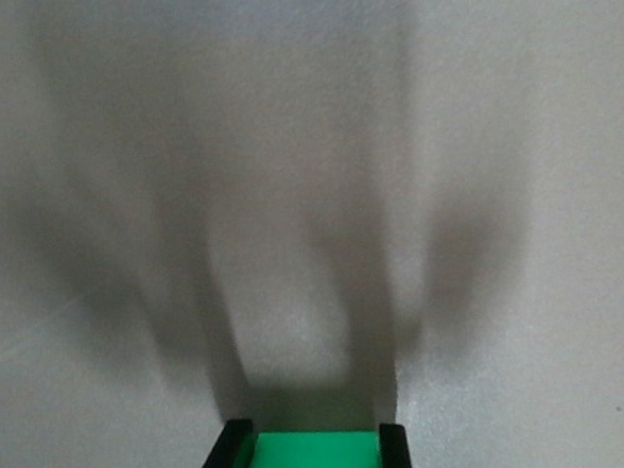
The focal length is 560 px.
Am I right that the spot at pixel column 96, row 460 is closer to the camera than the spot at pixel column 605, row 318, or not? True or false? false
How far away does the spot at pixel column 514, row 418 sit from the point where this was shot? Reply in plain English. The distance from the camera to the spot at pixel column 514, row 418 is 15.7 centimetres.
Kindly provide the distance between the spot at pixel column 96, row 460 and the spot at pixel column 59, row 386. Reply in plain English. The spot at pixel column 59, row 386 lies at a distance from the spot at pixel column 96, row 460 of about 2.6 centimetres.
